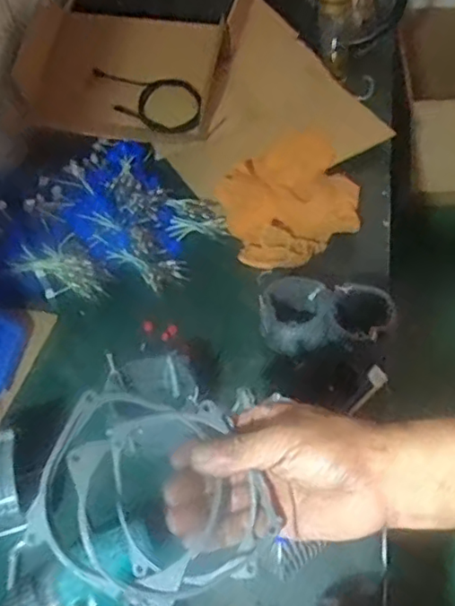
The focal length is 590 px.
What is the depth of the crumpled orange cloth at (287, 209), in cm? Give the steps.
Edges: (238, 259), (358, 185)
Real size ≈ 25.8 cm
Size in pixels = √((358 - 238)² + (259 - 185)²) = 141 px
Depth = focal length × real size / size in pixels = 590 × 25.8 / 141 = 108.0 cm
